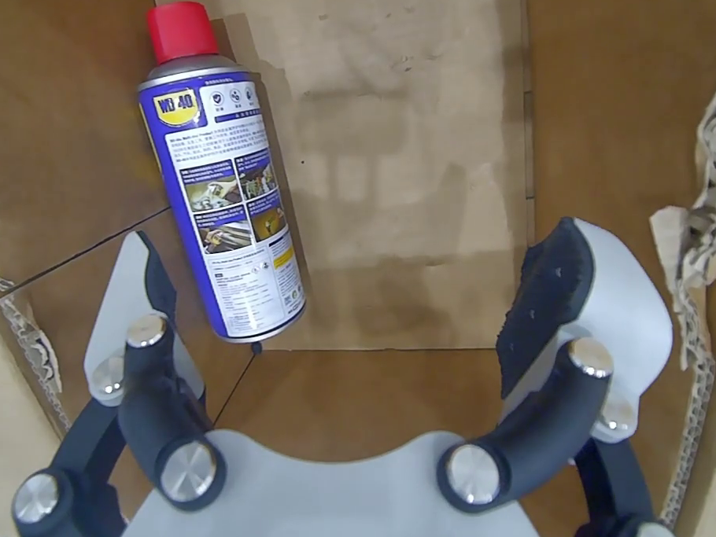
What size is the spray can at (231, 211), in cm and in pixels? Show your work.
Actual span ~ 19.2 cm
Edge pixels: (170, 4), (269, 336)
Span in pixels = sqrt((269 - 170)**2 + (336 - 4)**2) = 346 px
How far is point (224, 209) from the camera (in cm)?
20.3
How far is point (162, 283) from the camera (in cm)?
10.2
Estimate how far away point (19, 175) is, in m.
0.144
